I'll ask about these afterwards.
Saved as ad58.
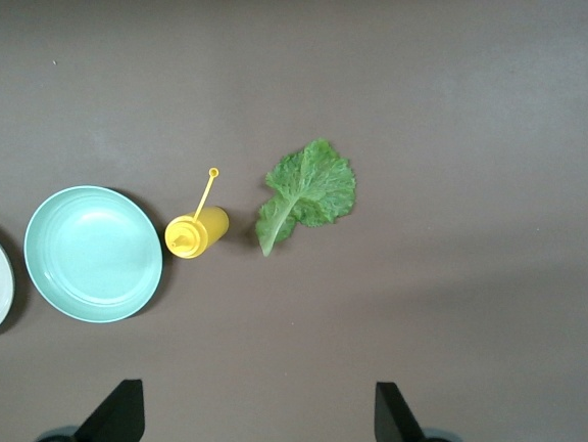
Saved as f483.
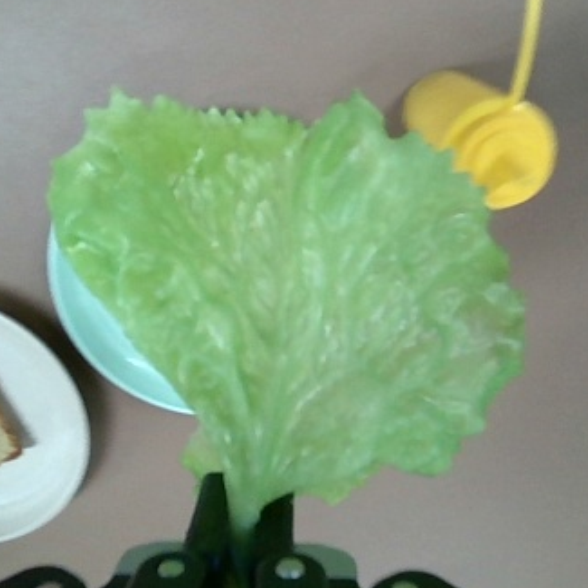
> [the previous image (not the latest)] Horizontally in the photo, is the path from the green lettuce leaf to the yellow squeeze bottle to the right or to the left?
left
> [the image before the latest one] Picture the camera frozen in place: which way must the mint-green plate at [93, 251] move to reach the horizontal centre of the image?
right
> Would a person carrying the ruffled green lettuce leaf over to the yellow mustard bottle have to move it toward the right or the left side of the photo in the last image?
right
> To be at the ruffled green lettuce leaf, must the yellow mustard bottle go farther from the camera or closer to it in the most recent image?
closer
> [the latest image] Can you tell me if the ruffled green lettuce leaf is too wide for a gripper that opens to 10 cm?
no
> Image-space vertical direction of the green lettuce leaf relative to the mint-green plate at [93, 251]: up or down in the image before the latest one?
up
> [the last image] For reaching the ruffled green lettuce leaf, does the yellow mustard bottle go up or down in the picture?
down
